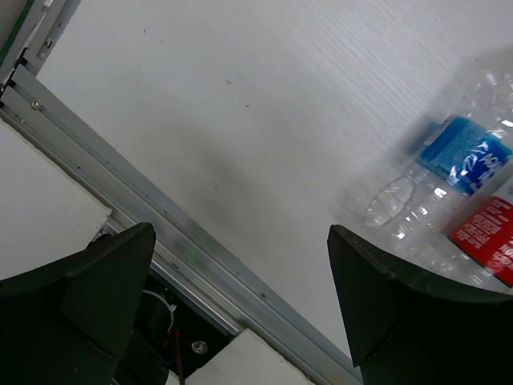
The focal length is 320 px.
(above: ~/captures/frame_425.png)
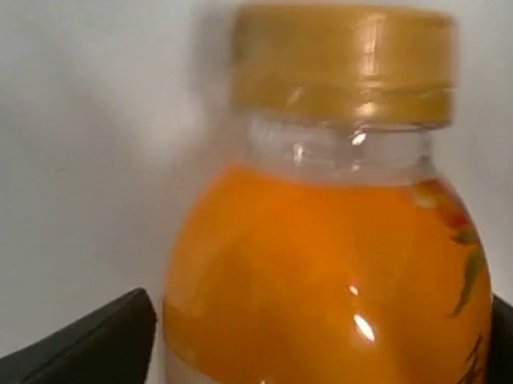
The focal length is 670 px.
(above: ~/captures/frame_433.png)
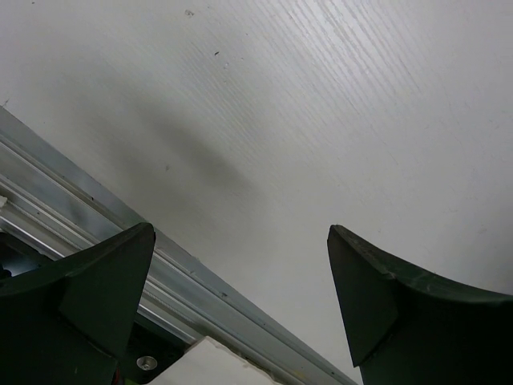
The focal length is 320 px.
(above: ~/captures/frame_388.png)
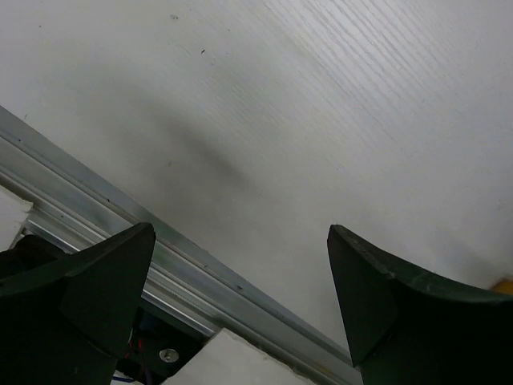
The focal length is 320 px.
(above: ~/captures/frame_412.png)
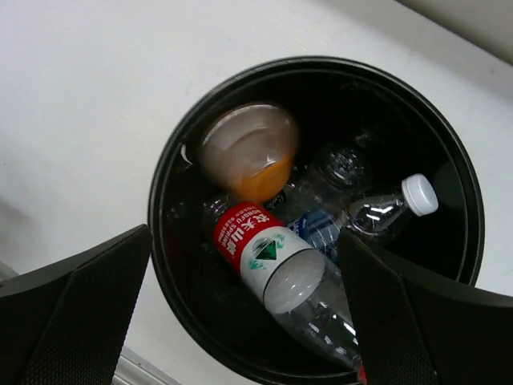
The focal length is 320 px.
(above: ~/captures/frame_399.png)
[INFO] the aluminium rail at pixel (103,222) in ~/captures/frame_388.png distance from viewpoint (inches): 10.4
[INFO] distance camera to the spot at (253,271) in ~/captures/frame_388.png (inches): 11.2
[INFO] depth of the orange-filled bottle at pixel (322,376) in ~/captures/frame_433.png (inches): 3.8
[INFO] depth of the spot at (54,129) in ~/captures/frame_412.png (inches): 9.5
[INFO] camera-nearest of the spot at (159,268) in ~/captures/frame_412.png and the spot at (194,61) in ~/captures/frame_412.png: spot at (194,61) in ~/captures/frame_412.png
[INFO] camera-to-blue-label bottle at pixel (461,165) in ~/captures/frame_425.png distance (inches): 9.4
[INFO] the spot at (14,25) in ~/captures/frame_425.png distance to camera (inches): 12.5
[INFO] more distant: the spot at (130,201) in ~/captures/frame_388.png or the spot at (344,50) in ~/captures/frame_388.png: spot at (130,201) in ~/captures/frame_388.png
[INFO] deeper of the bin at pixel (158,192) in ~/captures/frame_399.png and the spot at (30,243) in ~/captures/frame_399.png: spot at (30,243) in ~/captures/frame_399.png
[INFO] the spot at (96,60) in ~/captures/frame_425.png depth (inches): 12.2
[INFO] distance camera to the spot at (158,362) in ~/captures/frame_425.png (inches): 11.1
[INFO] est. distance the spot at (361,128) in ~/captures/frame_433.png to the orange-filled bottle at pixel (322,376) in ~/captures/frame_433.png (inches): 1.5
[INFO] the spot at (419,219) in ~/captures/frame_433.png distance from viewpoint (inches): 4.1
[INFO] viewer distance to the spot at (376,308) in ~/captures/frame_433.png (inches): 3.8
